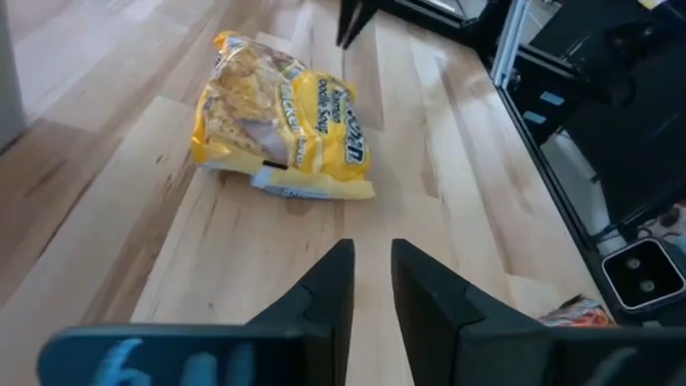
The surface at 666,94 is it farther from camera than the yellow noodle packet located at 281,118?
Yes
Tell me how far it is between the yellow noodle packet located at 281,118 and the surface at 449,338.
16.7 centimeters or so.
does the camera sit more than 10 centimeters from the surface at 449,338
No
